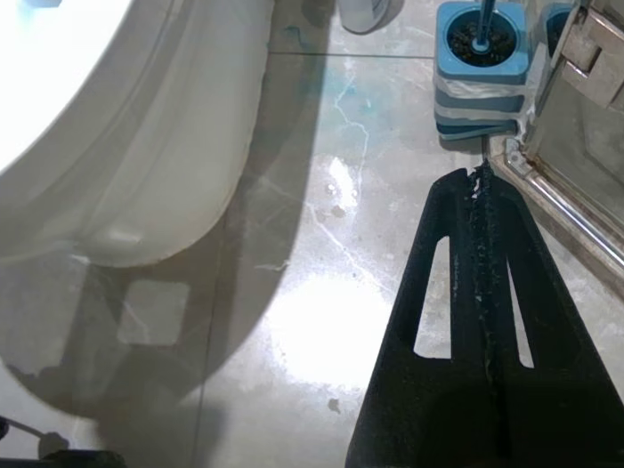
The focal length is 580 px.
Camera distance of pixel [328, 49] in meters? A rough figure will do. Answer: 0.83 m
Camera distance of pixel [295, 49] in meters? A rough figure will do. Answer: 0.84 m
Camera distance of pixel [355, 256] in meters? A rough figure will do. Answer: 0.72 m
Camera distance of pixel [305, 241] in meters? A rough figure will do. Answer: 0.73 m
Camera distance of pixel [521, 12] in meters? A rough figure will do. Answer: 0.58 m
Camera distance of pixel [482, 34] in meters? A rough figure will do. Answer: 0.59 m
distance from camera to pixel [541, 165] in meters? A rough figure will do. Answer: 0.64 m
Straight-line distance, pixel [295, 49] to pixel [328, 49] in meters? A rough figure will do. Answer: 0.05 m
